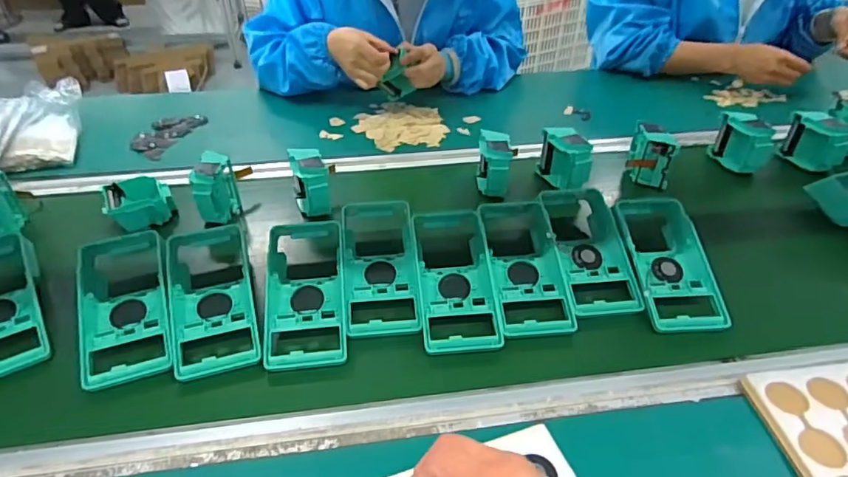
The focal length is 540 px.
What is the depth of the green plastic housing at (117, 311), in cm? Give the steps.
Opposite edges: (117, 236), (126, 383)
Physical size ≈ 15.3 cm
Size in pixels = sqrt((126 - 117)^2 + (383 - 236)^2) = 147 px
Depth = focal length * physical size / size in pixels = 540 * 15.3 / 147 = 56.2 cm
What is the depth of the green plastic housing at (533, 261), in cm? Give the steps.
Opposite edges: (514, 202), (542, 336)
Physical size ≈ 15.6 cm
Size in pixels = sqrt((542 - 514)^2 + (336 - 202)^2) = 137 px
Depth = focal length * physical size / size in pixels = 540 * 15.6 / 137 = 61.5 cm
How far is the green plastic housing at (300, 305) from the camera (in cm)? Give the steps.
Opposite edges: (297, 223), (306, 368)
Physical size ≈ 15.6 cm
Size in pixels = sqrt((306 - 297)^2 + (368 - 223)^2) = 145 px
Depth = focal length * physical size / size in pixels = 540 * 15.6 / 145 = 58.1 cm
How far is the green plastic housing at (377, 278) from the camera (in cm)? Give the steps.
Opposite edges: (375, 201), (384, 336)
Physical size ≈ 15.3 cm
Size in pixels = sqrt((384 - 375)^2 + (336 - 201)^2) = 135 px
Depth = focal length * physical size / size in pixels = 540 * 15.3 / 135 = 61.2 cm
